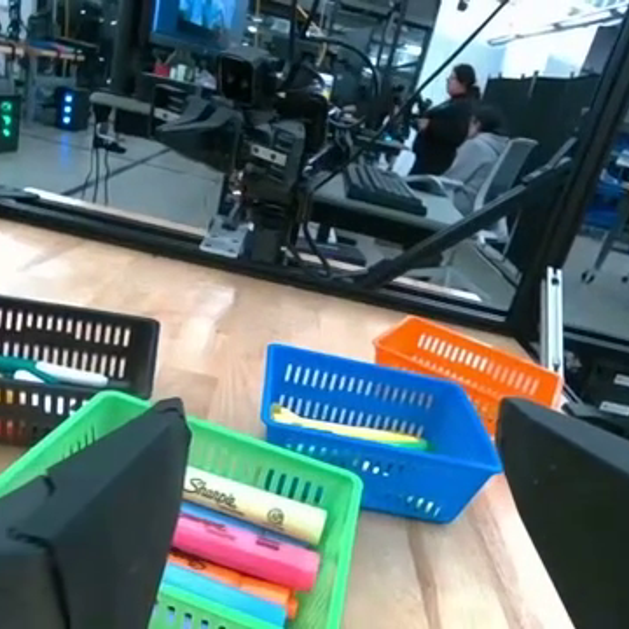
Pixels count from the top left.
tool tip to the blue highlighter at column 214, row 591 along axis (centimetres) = 10.0
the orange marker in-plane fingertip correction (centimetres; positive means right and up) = [-2.4, -16.5]
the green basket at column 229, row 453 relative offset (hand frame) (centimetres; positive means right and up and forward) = [-4.3, -12.5, 17.9]
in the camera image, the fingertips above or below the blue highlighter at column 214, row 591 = above
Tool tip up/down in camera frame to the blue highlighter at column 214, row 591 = down
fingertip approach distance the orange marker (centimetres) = 12.1
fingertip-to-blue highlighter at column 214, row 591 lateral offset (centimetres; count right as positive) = -4.3
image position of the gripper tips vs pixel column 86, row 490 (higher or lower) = higher
